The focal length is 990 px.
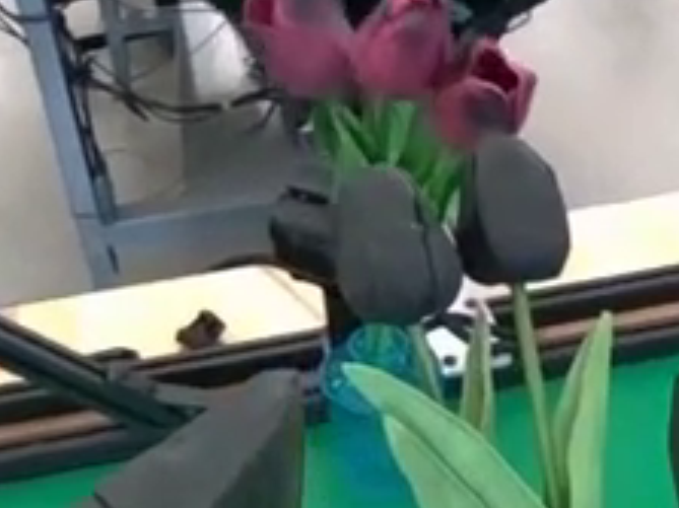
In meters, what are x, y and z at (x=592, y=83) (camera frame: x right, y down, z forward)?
(0.737, -0.496, 2.855)

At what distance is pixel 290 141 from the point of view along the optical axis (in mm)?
2319

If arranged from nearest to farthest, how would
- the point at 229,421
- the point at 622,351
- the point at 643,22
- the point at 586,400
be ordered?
the point at 229,421 → the point at 586,400 → the point at 622,351 → the point at 643,22

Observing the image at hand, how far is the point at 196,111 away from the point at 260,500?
2.446 meters

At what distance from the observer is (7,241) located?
236.8 centimetres

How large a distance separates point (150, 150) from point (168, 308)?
5.509 feet

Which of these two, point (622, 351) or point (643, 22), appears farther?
point (643, 22)

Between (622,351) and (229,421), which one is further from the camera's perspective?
(622,351)

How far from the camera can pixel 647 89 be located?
280.4 cm

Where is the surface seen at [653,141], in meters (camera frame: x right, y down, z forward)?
(0.818, -0.294, 2.550)

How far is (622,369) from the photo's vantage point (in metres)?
0.650

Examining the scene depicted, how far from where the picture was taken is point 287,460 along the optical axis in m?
0.099

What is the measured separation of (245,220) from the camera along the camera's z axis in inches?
83.78

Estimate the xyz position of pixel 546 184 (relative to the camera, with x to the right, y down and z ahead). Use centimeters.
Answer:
(6.0, -2.0, 28.4)

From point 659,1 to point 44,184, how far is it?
2.096m

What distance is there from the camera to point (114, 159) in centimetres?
235.6

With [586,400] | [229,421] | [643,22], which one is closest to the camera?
[229,421]

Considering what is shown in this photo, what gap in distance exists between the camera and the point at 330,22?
0.405 meters

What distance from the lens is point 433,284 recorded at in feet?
0.884

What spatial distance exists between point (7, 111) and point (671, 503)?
2.749 metres

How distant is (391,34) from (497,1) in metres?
0.091
